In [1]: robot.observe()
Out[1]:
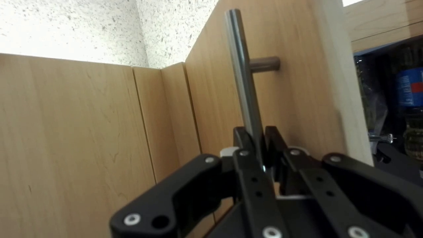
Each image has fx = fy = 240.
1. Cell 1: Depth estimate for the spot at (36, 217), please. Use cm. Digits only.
27.2
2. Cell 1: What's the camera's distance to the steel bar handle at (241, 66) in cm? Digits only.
15.3
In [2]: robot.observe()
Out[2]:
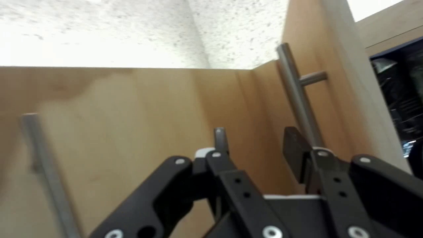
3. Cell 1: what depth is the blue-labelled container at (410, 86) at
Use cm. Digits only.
35.3
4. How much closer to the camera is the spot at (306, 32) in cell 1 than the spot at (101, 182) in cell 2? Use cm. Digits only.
8.8
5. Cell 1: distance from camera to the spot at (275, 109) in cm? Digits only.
18.0
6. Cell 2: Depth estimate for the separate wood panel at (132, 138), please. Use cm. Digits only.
26.5
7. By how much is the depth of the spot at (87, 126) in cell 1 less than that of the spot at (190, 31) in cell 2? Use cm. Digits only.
60.9
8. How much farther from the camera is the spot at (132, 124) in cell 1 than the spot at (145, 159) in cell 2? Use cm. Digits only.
14.4
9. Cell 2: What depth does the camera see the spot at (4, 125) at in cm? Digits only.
18.5
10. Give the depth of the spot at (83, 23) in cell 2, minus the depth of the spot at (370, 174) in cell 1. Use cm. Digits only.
48.6
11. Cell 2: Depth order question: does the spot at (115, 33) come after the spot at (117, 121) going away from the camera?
yes
